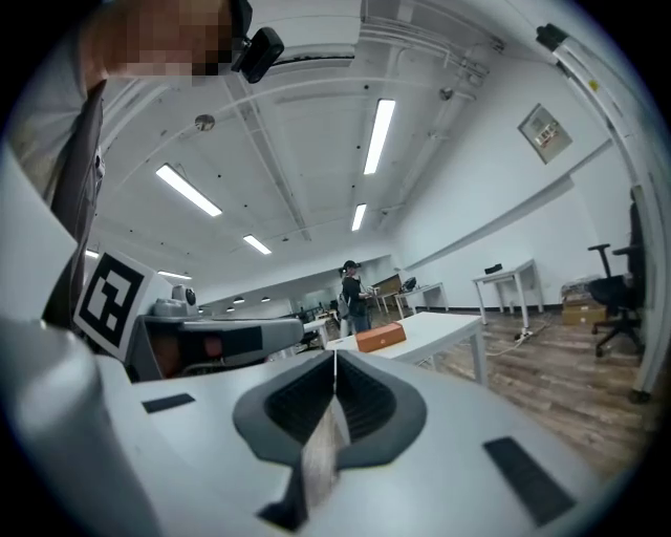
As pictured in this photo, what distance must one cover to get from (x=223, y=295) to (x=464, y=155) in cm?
725.4

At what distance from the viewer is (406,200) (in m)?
3.739

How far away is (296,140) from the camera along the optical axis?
6.412 feet

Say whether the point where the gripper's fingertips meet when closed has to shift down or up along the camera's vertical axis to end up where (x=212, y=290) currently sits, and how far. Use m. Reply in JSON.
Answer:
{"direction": "down", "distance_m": 0.579}

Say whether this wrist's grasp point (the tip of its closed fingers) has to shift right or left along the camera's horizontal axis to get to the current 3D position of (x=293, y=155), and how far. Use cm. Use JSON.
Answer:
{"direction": "left", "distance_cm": 72.5}

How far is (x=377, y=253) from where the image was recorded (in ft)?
17.457

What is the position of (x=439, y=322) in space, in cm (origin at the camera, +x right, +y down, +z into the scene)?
(57.5, 28.1, 77.9)

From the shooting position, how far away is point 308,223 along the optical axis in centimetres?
443.9

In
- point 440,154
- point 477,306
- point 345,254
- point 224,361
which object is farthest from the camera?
point 345,254

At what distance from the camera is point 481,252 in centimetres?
216.1

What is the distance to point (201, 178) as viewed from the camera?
203.5cm

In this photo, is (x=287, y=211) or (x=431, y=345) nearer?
(x=431, y=345)

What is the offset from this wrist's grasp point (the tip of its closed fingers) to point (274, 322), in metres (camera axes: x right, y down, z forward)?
(-0.046, -0.011, 0.018)

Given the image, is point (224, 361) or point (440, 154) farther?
point (440, 154)

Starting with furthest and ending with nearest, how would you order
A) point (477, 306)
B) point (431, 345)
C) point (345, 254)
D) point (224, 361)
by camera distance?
point (345, 254), point (477, 306), point (431, 345), point (224, 361)

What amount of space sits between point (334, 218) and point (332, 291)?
2.850m

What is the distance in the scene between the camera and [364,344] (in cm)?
70.7

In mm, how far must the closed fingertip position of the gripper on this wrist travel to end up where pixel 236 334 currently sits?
70

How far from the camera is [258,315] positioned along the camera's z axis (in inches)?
216.73

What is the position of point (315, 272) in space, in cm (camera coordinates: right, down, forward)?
(-73.6, -0.9, 518.1)

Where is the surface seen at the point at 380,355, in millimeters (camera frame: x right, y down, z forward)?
(184, 356, 626)

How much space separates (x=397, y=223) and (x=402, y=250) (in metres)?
0.835

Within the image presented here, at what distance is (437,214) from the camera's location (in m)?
2.875

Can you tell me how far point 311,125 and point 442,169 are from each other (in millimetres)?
2362

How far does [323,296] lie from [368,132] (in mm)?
5249

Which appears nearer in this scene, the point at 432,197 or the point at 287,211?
the point at 432,197

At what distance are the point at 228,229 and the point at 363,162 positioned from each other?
365.0 cm
